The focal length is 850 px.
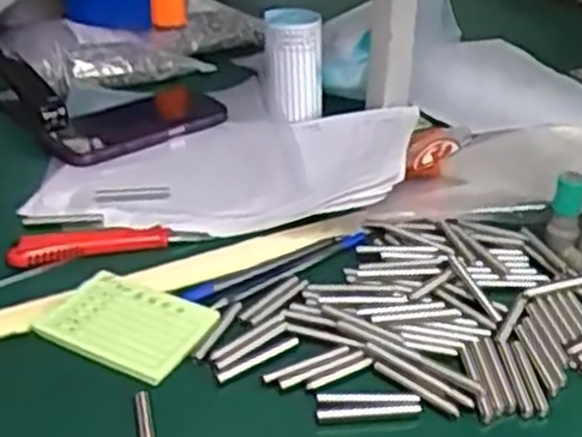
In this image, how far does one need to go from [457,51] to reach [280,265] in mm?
518

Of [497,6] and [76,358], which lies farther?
[497,6]

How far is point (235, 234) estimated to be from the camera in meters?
0.664

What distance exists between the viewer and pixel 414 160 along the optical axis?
0.713 meters

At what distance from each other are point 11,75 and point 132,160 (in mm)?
217

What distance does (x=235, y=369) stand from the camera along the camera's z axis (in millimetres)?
530

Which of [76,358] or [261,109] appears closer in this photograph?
[76,358]

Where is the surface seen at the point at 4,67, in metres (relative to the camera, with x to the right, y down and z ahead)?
(-0.308, -0.163, 0.922)

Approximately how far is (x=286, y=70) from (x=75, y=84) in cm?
24.2

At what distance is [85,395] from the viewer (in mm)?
517

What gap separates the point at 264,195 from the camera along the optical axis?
0.719m

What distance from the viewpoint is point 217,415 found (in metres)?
0.503

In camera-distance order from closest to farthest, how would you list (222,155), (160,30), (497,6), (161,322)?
(161,322)
(222,155)
(160,30)
(497,6)

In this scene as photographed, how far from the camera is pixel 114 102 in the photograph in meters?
0.891

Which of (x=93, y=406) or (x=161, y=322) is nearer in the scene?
(x=93, y=406)

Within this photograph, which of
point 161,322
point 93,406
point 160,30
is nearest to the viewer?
point 93,406

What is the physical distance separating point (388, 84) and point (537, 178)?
175mm

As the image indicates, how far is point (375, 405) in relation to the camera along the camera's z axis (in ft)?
1.650

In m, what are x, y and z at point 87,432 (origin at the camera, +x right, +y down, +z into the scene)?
(-0.112, 0.117, 0.496)

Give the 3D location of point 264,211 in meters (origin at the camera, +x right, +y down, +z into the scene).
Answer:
(-0.021, -0.006, 0.690)

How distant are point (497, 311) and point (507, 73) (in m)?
0.480

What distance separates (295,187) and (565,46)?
0.788 metres

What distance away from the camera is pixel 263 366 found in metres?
0.529
